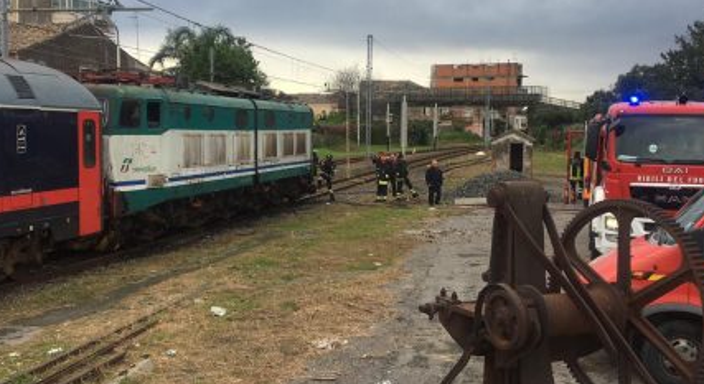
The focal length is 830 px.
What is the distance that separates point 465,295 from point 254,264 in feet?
13.0

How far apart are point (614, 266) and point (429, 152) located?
54139mm

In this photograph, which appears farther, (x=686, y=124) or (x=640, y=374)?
(x=686, y=124)

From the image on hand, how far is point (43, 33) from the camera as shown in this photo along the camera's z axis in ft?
166

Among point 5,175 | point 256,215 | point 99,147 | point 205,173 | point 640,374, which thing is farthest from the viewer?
point 256,215

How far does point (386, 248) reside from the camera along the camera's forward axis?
15.3 metres

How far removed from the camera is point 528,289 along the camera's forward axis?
365cm

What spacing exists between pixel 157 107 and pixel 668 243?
10.5m

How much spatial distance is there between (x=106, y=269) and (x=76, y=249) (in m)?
1.51

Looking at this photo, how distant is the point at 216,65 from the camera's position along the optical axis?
2343 inches

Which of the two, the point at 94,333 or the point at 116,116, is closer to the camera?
the point at 94,333

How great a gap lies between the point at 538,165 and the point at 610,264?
146ft

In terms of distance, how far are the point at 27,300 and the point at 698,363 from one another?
9074 millimetres

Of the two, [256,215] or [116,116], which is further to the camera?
[256,215]

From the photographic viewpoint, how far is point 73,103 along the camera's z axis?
12.2 m

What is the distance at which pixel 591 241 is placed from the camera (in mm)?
12467

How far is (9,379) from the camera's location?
22.0 feet

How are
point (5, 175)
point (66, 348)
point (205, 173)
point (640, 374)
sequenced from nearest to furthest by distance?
point (640, 374)
point (66, 348)
point (5, 175)
point (205, 173)

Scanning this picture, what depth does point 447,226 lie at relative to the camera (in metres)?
19.0

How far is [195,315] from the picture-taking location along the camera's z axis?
30.4ft

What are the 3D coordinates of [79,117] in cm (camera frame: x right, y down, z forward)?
(-403, -110, 1220)

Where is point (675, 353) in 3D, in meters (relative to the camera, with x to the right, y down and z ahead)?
(1.41, 0.71, 3.65)

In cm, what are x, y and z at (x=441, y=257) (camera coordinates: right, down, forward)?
(150, 111, 1402)
